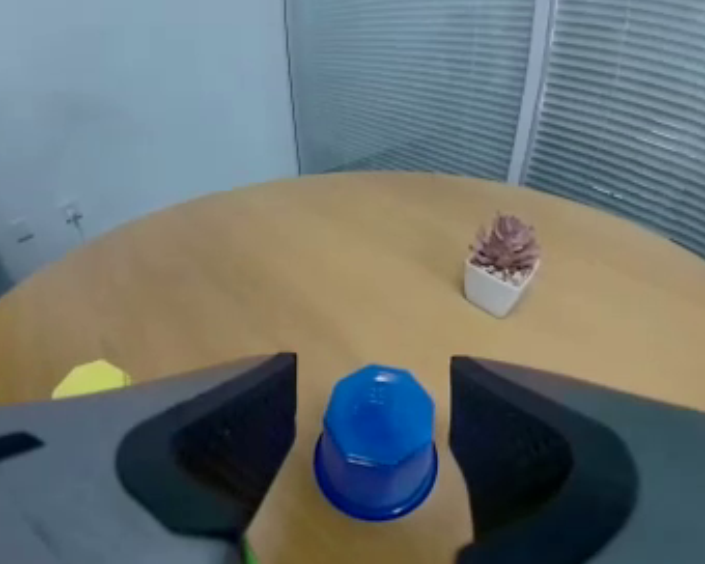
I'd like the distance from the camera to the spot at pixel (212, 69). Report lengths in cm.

around 108.5 centimetres

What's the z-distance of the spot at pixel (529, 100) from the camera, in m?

around 0.556 metres

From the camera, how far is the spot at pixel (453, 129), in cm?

around 76.6 centimetres

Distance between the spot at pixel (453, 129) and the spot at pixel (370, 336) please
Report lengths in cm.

around 72.9 centimetres

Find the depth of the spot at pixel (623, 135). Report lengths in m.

around 0.460 metres

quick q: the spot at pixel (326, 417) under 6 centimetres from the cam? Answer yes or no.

no

